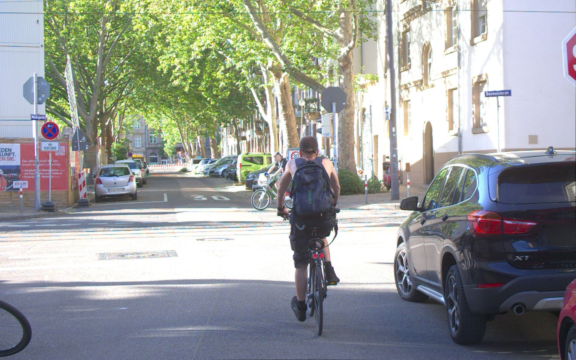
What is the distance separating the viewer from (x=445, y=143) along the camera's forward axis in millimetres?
41997

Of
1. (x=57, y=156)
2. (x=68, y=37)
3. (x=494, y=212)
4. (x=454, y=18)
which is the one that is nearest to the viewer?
(x=494, y=212)

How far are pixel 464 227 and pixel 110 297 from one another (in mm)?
5293

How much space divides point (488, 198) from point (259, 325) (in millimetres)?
2545

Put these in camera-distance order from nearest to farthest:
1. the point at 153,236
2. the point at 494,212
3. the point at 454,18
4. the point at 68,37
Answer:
1. the point at 494,212
2. the point at 153,236
3. the point at 454,18
4. the point at 68,37

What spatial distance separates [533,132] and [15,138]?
725 inches

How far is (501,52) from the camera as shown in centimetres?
3493

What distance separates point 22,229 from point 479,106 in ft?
60.6

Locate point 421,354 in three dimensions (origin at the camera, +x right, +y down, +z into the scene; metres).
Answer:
(1.11, 1.45, 8.46)

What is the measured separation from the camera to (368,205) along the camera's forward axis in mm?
33876

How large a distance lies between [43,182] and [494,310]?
31406 millimetres

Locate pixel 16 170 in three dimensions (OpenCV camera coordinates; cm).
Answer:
(-986, -21, 3752)

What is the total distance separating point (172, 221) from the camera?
27989 millimetres

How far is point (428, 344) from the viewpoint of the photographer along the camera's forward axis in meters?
8.97

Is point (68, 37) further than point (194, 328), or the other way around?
point (68, 37)

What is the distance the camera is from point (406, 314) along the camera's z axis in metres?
10.8

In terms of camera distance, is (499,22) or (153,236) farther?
(499,22)

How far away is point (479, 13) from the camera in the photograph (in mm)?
37152

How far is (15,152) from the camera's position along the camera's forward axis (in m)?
37.6

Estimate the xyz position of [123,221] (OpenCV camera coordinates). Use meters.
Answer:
(-4.45, 1.24, 28.12)

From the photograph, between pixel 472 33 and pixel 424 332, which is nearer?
pixel 424 332

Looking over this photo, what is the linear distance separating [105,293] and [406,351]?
5.26m

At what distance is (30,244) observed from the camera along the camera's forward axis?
20.6 m
